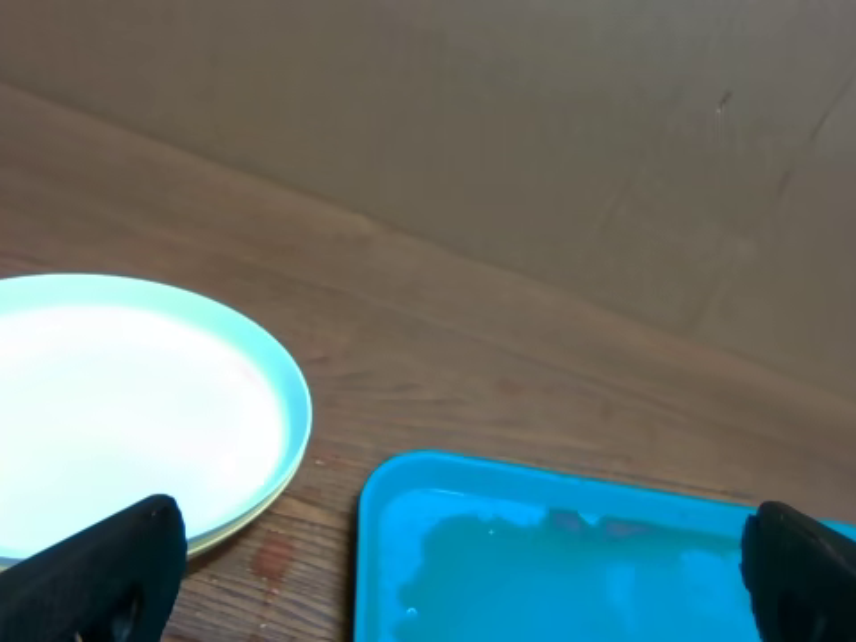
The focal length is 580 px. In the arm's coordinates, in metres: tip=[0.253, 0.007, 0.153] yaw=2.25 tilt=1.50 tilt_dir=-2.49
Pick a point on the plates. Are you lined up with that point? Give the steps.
Plates: pixel (74, 419)
Spot straight below the gripper: below the image
Error right in the image: about -0.134 m
Error up in the image: about 0.144 m
Image right, in the arm's axes = (cos(yaw), sin(yaw)) = (cos(2.25), sin(2.25)) = (-0.628, 0.778)
Image up, in the arm's axes = (-sin(yaw), cos(yaw)) = (-0.778, -0.628)
Move = error right * image right + error up * image up = -0.134 * (-0.628, 0.778) + 0.144 * (-0.778, -0.628) = (-0.028, -0.195) m
Goal = tip + move = (0.253, 0.007) + (-0.028, -0.195) = (0.225, -0.188) m
Distance to move = sqrt((-0.028)^2 + (-0.195)^2) = 0.197 m
Lined up (within 0.02 m)? 0.197 >= 0.02, so no
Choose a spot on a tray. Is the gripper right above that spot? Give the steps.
Tray: pixel (607, 571)
Spot straight below the gripper: below the image
Error right in the image: about 0.151 m
Error up in the image: about 0.143 m
Image right, in the arm's axes = (cos(yaw), sin(yaw)) = (cos(2.25), sin(2.25)) = (-0.628, 0.778)
Image up, in the arm's axes = (-sin(yaw), cos(yaw)) = (-0.778, -0.628)
Move = error right * image right + error up * image up = 0.151 * (-0.628, 0.778) + 0.143 * (-0.778, -0.628) = (-0.206, 0.028) m
Goal = tip + move = (0.253, 0.007) + (-0.206, 0.028) = (0.047, 0.035) m
Distance to move = sqrt((-0.206)^2 + 0.028^2) = 0.208 m
Lined up (within 0.02 m)? 0.208 >= 0.02, so no
